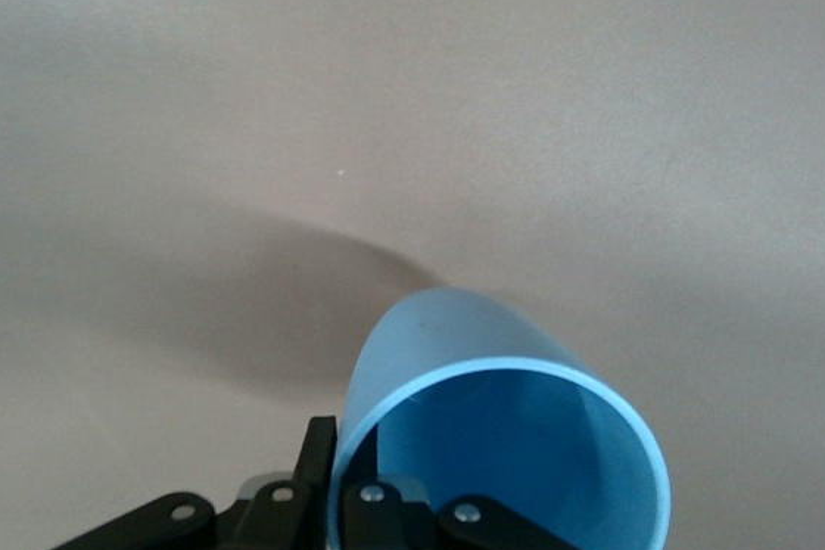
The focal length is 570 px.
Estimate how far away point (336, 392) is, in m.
0.25
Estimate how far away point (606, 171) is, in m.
0.23
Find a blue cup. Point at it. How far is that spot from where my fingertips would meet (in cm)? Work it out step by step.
Where the fingertips would meet: at (341, 474), depth ≈ 16.4 cm
Blue cup: at (519, 444), depth ≈ 19.3 cm
Ahead = object depth - fingertip depth = 19.3 - 16.4 = 2.9 cm
Right of the fingertips ≈ 5.8 cm
Down from the fingertips ≈ 0.1 cm
Total distance = sqrt(ahead^2 + right^2 + down^2) = sqrt(2.9^2 + 5.8^2 + 0.1^2) = 6.5 cm
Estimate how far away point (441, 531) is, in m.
0.11
